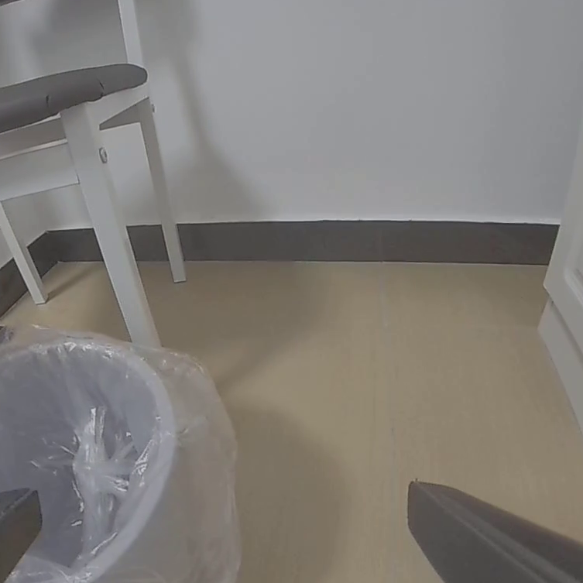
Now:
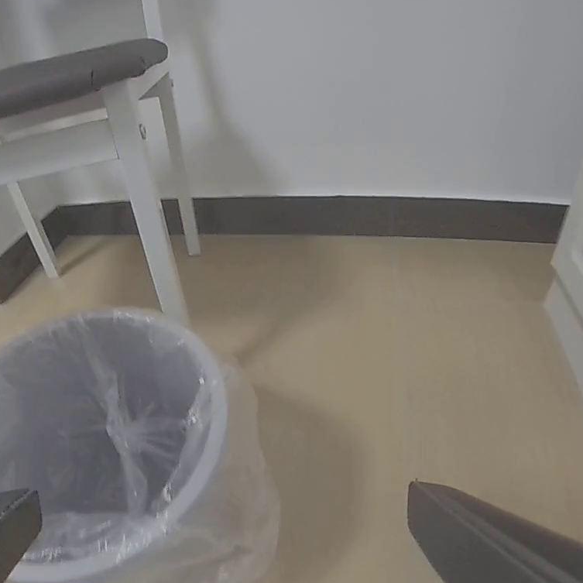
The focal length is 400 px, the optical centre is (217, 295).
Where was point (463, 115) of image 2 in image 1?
[450, 136]
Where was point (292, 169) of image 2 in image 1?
[277, 193]
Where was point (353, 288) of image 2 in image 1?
[338, 315]
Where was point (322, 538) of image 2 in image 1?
[294, 579]
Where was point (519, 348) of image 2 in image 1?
[510, 376]
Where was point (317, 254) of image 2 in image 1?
[303, 280]
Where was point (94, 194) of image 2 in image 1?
[81, 219]
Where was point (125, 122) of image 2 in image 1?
[85, 146]
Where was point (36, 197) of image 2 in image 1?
[22, 219]
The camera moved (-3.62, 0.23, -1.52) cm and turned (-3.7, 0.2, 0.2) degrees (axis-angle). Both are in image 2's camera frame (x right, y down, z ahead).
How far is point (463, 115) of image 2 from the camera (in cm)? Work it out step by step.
In image 1: (450, 136)
Lens distortion: too large to triangulate
Depth by eye ≈ 62.4 cm
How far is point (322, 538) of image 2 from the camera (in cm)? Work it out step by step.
In image 1: (294, 579)
Lens distortion: too large to triangulate
Depth by eye ≈ 38.6 cm
